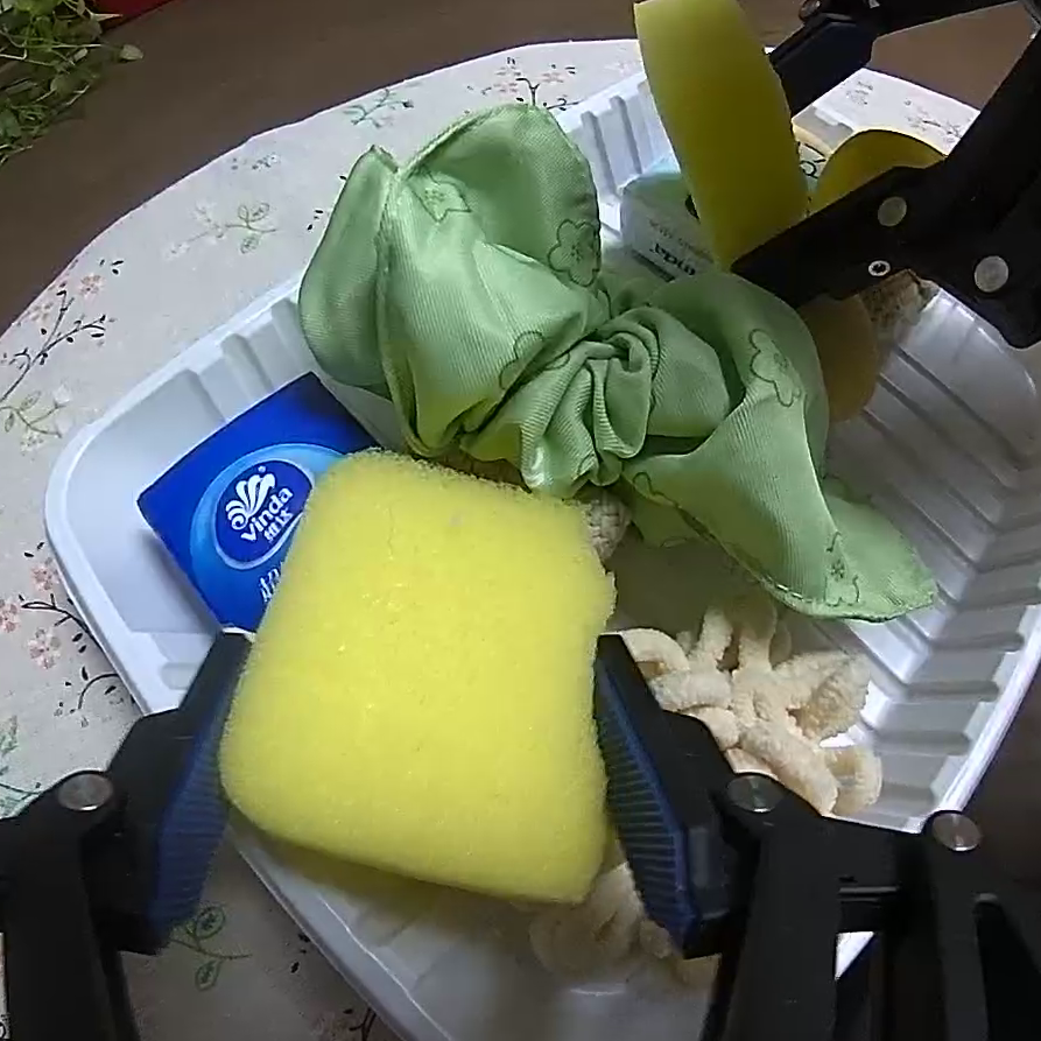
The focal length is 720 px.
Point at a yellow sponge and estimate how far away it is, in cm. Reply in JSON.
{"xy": [410, 722], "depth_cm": 9.8}
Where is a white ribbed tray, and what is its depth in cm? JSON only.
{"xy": [980, 443], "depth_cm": 16.4}
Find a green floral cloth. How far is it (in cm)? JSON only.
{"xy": [463, 295], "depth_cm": 11.6}
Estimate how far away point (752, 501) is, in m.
0.108
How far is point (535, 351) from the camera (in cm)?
11.7
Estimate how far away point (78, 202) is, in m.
0.999
